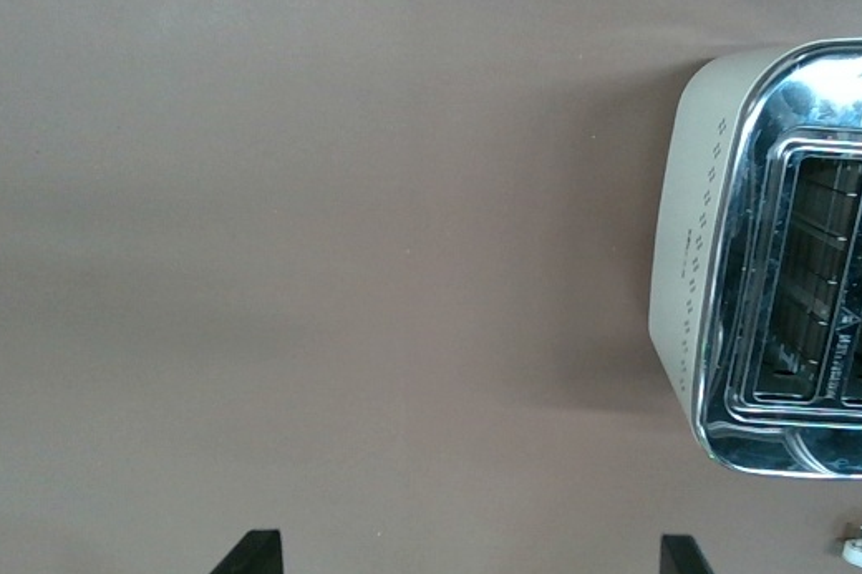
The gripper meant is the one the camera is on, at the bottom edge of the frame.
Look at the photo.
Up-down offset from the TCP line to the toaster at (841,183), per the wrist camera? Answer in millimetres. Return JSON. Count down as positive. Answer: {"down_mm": -109}
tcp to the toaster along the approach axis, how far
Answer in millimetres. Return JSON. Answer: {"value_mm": 191}
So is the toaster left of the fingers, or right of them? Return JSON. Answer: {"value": "right"}
